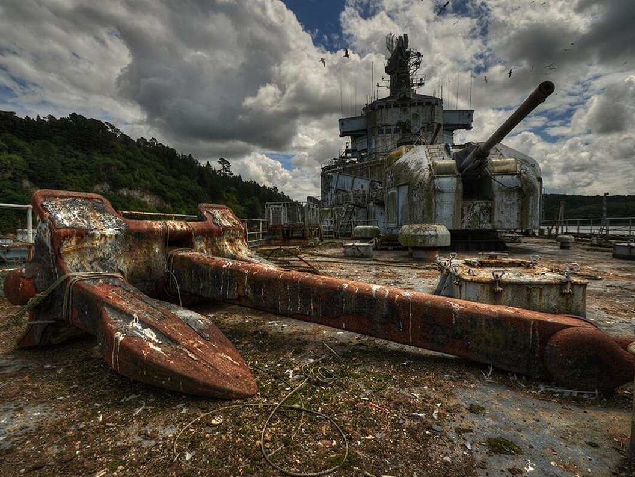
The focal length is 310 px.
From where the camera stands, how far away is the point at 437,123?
31.3 m

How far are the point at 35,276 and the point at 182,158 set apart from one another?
84.9m

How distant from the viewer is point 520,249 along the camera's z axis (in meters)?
12.0

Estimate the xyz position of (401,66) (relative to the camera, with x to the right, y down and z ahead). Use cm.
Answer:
(900, -1824, 3259)

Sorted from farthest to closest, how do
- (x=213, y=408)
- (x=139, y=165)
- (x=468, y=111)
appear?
(x=139, y=165) > (x=468, y=111) > (x=213, y=408)

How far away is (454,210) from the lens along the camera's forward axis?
10.7m

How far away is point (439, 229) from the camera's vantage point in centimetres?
852

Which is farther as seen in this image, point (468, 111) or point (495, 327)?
point (468, 111)

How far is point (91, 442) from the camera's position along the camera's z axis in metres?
1.49

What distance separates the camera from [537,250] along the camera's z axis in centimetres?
1142

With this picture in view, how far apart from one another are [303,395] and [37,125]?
259 feet

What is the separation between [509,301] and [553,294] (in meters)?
0.43

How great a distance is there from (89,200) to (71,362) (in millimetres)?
1503

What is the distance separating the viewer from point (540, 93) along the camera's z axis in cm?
558

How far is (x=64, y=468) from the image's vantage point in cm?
133

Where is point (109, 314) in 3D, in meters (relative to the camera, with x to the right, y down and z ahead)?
(-1.34, 0.49, 1.98)

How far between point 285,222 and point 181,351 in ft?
52.8

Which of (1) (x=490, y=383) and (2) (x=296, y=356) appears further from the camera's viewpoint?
(2) (x=296, y=356)

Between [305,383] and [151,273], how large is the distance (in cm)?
203

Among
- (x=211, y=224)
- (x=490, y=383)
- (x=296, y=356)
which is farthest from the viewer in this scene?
(x=211, y=224)

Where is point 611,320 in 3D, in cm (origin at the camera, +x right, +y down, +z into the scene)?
(329, 92, 343)

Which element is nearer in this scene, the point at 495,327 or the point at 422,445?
the point at 422,445

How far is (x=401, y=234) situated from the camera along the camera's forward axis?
912cm
